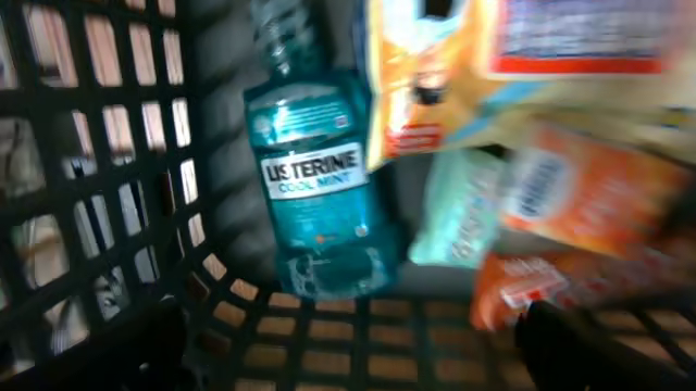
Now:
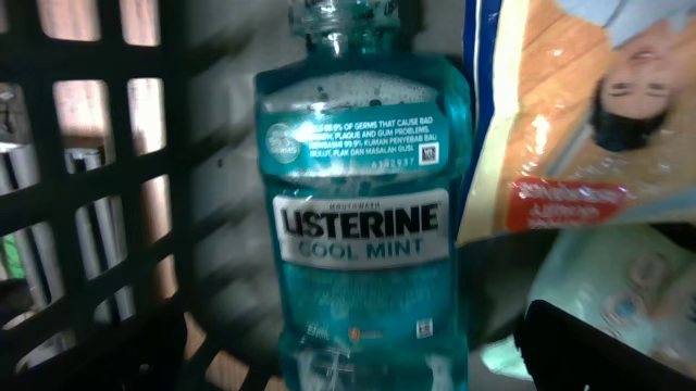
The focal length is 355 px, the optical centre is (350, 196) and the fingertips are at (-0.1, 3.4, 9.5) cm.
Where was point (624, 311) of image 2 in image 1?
[480, 205]
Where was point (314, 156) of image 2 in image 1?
[280, 131]
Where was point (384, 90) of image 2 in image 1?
[311, 90]
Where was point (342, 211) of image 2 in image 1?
[300, 161]
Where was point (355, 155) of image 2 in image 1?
[302, 127]
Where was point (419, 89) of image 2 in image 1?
[329, 88]
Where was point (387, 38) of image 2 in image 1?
[311, 63]
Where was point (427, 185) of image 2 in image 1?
[346, 140]
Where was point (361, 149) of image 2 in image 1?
[304, 123]
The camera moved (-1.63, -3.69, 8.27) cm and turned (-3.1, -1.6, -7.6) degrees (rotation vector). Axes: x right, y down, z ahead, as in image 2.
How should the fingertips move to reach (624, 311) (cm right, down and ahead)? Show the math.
Same point in image 1: (480, 205)
Lens distortion: small
With the camera's turn undone = (480, 205) rotated by (3.1, 1.6, 7.6) degrees = (490, 204)
Shift in x = 490 - 624 = -134 px
Pixels from centre = 490 - 350 = 140 px
Depth = (focal length · move right - pixels from centre · move ahead) / shift = (355 · (-1.63) - 140 · 8.27) / (-134) = (-578.65 - 1157.8) / (-134) = -1736.45 / (-134) = 13.0 cm
Right of the camera ≈ 10.2 cm
Down from the camera ≈ 4.3 cm
Offset = (right, down, depth) - fingertips = (10.2, 4.3, 13.0) - (-0.1, 3.4, 9.5) = (10.3, 0.9, 3.5) cm
Between the fingers? no
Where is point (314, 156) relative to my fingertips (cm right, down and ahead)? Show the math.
Same point in image 1: (280, 131)
Lens distortion: small
With the camera's turn undone = (280, 131) rotated by (3.1, 1.6, 7.6) degrees = (300, 103)
Shift in y = 103 - 156 = -53 px
Pixels from centre = 103 - 196 = -93 px
Depth = (focal length · move down - pixels from centre · move ahead) / shift = (355 · (-3.69) - (-93) · 8.27) / (-53) = (-1309.95 - (-769.11)) / (-53) = -540.84 / (-53) = 10.2 cm
Right of the camera = (x - centre x) · depth / focal length = (314 - 350) · 10.2 / 355 = -1.0 cm
Down from the camera = (y - centre y) · depth / focal length = (156 - 196) · 10.2 / 355 = -1.1 cm
Offset = (right, down, depth) - fingertips = (-1.0, -1.1, 10.2) - (-0.1, 3.4, 9.5) = (-0.9, -4.5, 0.7) cm
Between the fingers? no
